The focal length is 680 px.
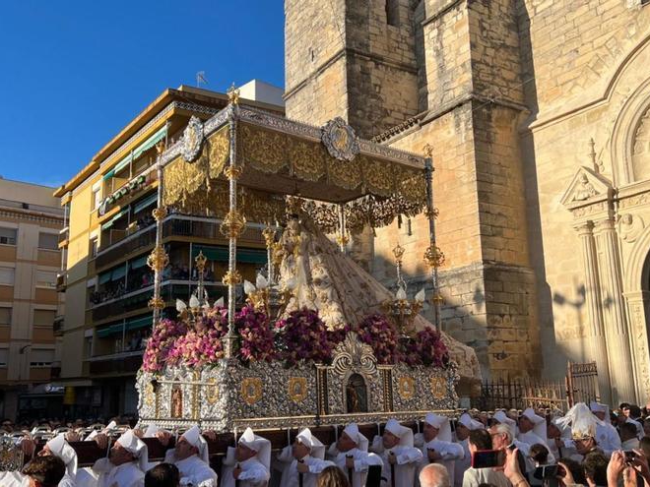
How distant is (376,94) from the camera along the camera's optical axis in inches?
688

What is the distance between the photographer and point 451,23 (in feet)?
49.7

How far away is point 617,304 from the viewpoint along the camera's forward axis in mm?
12296

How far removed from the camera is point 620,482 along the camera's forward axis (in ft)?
12.8

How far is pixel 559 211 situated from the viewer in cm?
1367

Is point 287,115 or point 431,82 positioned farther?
point 287,115

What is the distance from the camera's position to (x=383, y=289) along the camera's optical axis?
10888mm

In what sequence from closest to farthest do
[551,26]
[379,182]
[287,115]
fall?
[379,182], [551,26], [287,115]

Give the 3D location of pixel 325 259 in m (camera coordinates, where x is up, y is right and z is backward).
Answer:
(-0.23, 0.01, -10.08)

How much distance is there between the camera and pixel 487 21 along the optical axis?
49.0ft

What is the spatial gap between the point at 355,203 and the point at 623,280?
5147mm

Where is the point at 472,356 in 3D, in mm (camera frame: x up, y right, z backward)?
(-2061, 2678, -12453)

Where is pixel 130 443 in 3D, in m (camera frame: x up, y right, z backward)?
(-1.65, -1.61, -5.64)

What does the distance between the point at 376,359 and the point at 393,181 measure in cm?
303

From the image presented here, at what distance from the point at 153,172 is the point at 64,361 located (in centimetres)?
1152

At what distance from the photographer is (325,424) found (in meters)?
7.84

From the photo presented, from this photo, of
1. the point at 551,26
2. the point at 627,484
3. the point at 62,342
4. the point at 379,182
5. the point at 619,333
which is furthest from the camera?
the point at 62,342

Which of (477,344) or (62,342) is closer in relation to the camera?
(477,344)

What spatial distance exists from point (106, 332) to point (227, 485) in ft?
74.7

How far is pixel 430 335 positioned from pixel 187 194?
4084 mm

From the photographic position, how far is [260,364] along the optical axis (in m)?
7.58

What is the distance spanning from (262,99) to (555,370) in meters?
19.1

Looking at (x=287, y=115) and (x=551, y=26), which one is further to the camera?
(x=287, y=115)
